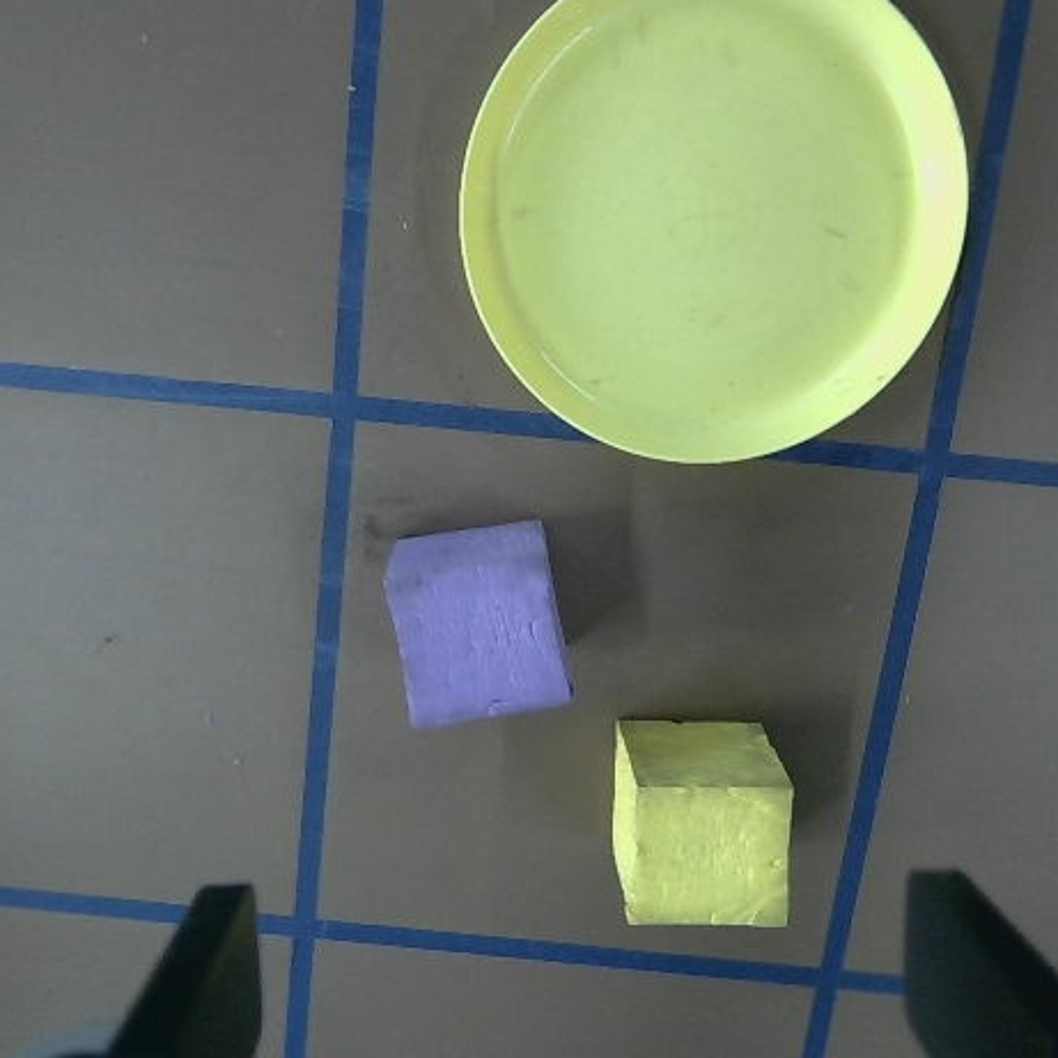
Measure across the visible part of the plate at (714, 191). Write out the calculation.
Real size ≈ 18.7 cm
Edges: (460, 208), (965, 208)
Apparent size = 965 − 460 = 505 px
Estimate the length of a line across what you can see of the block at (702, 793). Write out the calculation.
Real size ≈ 7.9 cm
Edges: (701, 922), (704, 723)
Apparent size = √((704 − 701)² + (922 − 723)²) = 199 px
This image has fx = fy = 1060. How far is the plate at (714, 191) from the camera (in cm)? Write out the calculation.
Depth = focal length × real size / apparent size = 1060 × 18.7 / 505 = 39.3 cm
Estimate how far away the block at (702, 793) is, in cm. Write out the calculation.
Depth = focal length × real size / apparent size = 1060 × 7.9 / 199 = 42.1 cm
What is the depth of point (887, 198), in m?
0.403
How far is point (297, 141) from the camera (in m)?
0.406
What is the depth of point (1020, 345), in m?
0.418
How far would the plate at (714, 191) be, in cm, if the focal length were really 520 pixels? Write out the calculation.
Depth = focal length × real size / apparent size = 520 × 18.7 / 505 = 19.3 cm
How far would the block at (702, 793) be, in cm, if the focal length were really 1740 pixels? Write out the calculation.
Depth = focal length × real size / apparent size = 1740 × 7.9 / 199 = 69.1 cm
